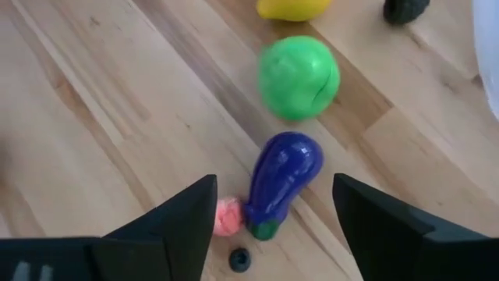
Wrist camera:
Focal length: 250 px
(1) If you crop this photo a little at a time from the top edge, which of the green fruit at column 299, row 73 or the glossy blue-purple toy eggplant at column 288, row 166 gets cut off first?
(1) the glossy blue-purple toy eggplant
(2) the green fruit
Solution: 2
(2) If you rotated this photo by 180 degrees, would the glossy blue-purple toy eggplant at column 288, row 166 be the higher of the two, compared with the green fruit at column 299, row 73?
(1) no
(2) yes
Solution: 2
